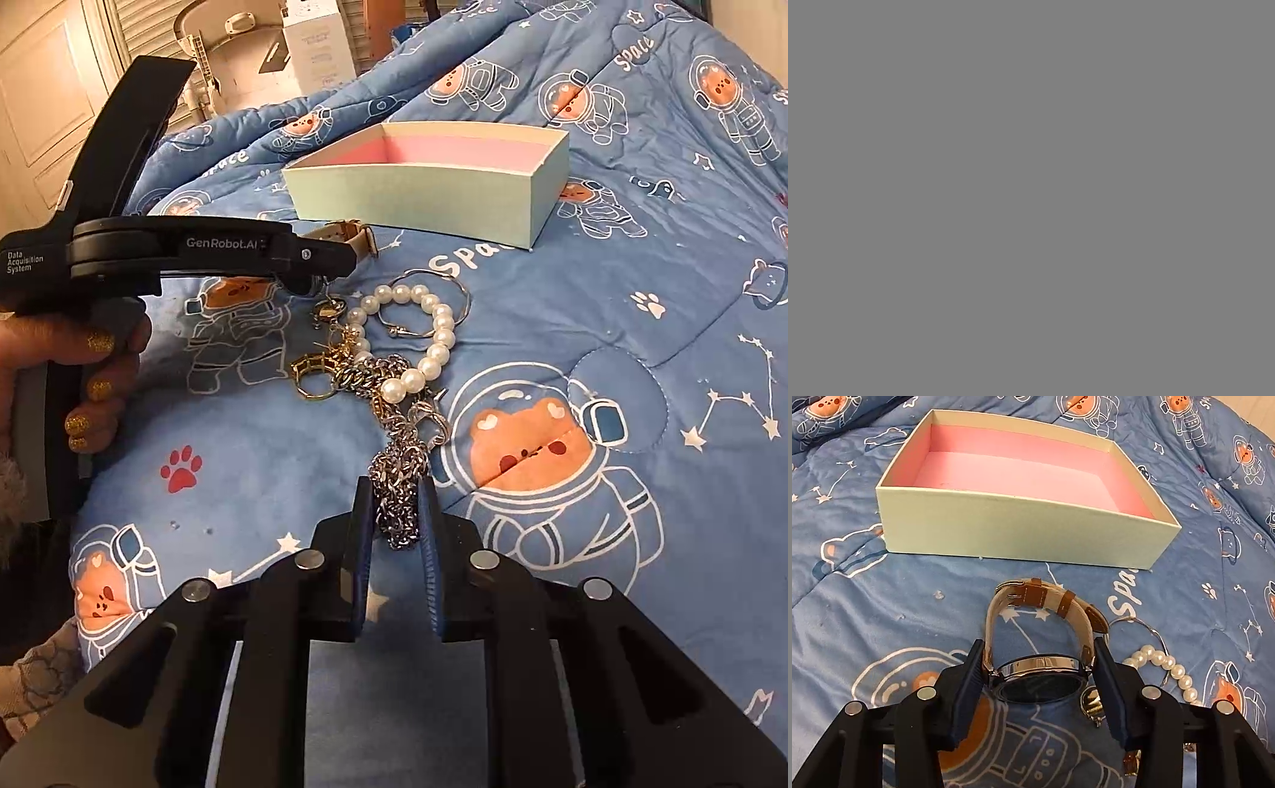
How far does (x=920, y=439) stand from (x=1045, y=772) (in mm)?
244

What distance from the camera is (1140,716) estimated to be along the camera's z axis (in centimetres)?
7.0

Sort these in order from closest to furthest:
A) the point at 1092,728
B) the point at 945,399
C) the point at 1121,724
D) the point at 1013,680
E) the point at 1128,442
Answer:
the point at 1121,724 < the point at 1013,680 < the point at 1092,728 < the point at 945,399 < the point at 1128,442

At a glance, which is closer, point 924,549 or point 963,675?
point 963,675

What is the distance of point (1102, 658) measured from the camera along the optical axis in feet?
0.33

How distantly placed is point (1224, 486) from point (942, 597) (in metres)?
0.54

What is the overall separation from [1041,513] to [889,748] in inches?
5.44

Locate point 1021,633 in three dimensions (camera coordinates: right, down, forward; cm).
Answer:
(-0.7, 2.2, 13.8)

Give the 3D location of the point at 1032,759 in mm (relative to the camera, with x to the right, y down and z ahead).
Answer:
(-1, 75, 98)

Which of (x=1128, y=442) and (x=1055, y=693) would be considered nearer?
(x=1055, y=693)

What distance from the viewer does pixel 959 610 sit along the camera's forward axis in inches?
5.34

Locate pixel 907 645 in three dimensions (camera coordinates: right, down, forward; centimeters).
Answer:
(-6.2, 2.7, 11.4)

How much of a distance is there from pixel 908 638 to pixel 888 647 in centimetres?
1.1

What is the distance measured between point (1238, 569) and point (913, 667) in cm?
35.1

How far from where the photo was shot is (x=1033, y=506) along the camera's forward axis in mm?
134

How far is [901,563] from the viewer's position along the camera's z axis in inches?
5.58

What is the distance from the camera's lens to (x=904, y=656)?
11.0 centimetres

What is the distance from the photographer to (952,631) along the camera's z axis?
0.13 metres

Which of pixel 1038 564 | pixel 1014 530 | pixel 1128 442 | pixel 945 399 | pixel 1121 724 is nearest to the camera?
pixel 1121 724

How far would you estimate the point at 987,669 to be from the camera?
0.10m

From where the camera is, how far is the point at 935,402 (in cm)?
24.0

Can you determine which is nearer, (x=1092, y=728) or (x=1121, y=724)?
(x=1121, y=724)

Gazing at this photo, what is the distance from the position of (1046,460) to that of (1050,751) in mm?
266
